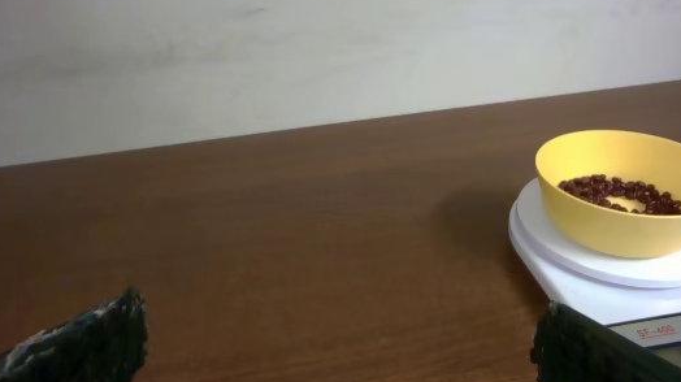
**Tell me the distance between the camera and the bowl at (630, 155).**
It's about 34.3 cm away.

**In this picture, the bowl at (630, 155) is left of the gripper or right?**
That's right.

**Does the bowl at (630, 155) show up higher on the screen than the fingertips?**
Yes.

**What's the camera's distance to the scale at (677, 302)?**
About 26.9 cm.

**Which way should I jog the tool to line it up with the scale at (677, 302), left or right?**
Should be right.

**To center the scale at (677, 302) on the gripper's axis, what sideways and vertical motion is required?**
You'd move 21.3 cm right and 12.1 cm down.

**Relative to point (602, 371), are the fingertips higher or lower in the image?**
The fingertips are higher in the image.

